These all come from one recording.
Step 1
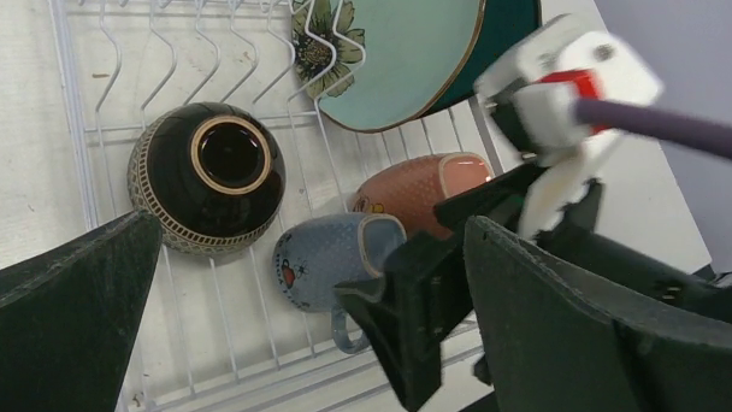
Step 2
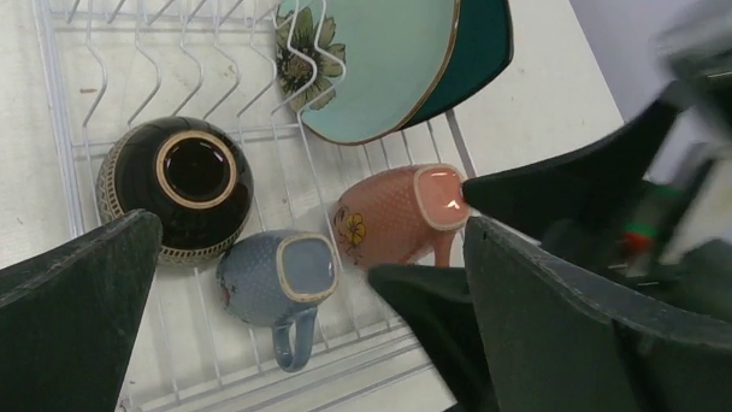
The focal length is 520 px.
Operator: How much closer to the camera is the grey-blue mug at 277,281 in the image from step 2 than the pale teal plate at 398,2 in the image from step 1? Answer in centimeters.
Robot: 8.1cm
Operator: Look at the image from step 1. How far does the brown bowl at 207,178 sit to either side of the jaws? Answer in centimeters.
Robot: left by 7.0cm
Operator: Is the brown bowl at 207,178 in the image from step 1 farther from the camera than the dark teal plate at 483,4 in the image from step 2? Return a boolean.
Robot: false
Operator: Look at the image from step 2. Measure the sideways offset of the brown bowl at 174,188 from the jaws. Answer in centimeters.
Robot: left by 9.5cm
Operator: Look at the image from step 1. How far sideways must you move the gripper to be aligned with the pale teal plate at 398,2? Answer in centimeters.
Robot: right by 5.7cm
